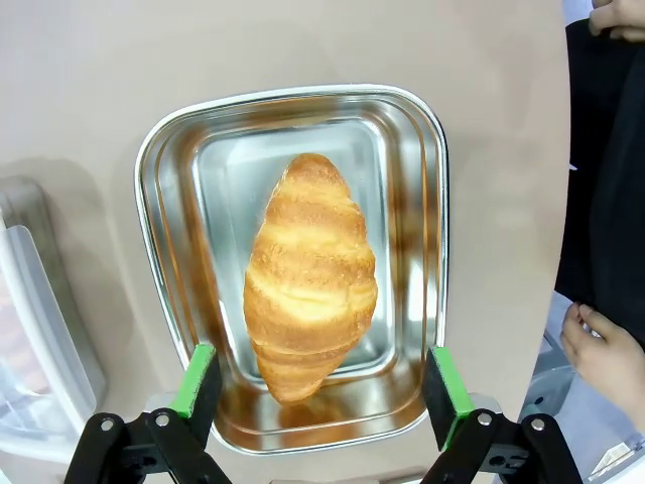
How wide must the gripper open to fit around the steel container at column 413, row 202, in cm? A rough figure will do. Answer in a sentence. The estimated width of the steel container at column 413, row 202 is 13 centimetres.
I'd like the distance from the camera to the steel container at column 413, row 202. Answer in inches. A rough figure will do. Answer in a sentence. Measured from the camera, the steel container at column 413, row 202 is 7 inches away.
